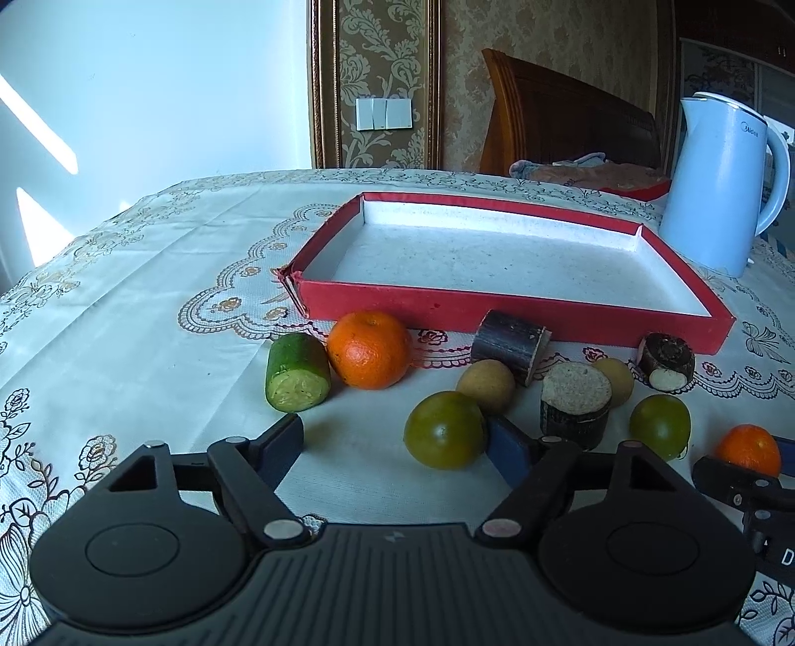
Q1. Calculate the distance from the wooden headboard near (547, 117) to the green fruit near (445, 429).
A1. 57.0 in.

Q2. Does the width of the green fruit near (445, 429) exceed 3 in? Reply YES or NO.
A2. NO.

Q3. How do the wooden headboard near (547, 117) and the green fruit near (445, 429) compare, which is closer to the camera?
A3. The green fruit.

